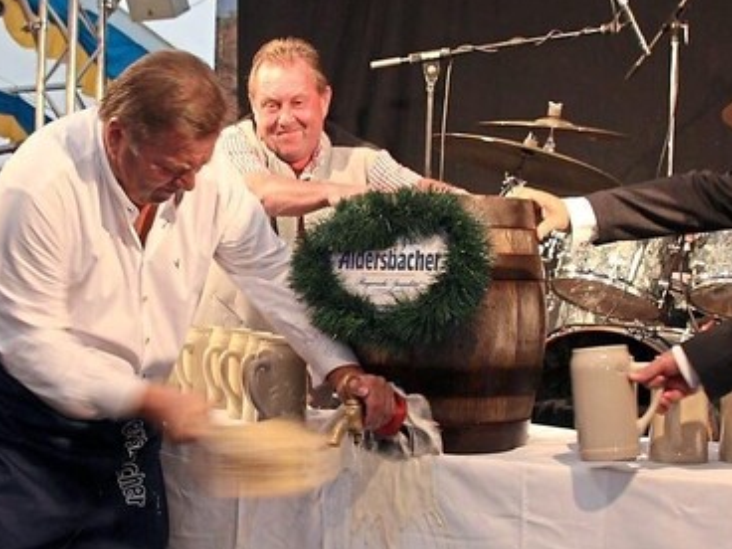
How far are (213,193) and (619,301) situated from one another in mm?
2013

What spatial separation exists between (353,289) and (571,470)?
482 mm

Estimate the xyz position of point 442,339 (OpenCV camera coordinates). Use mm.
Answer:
(129, 110, 2147)

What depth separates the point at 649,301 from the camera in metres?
3.98

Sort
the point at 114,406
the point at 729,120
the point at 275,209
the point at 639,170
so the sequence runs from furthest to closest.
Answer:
the point at 639,170 > the point at 729,120 > the point at 275,209 > the point at 114,406

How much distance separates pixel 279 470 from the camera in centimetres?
193

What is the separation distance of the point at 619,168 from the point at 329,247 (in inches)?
122

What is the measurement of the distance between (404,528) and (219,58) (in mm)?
3938

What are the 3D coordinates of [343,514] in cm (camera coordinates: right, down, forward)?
(-4, 43, 226)

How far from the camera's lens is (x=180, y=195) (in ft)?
7.50

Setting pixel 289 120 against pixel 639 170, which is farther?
pixel 639 170

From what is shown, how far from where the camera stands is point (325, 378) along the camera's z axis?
227cm

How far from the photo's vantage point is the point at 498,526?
2.13m

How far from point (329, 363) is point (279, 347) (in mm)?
183

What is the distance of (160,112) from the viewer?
2.04 m

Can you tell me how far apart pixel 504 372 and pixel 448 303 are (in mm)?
195

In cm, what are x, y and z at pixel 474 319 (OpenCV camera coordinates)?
(18, 8, 216)

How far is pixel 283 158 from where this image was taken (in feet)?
10.4

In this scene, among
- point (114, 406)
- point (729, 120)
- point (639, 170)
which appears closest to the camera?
point (114, 406)

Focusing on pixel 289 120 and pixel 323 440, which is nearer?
pixel 323 440

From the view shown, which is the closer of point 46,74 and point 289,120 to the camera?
point 289,120

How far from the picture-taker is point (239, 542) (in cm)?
241

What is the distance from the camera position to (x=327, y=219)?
224 cm
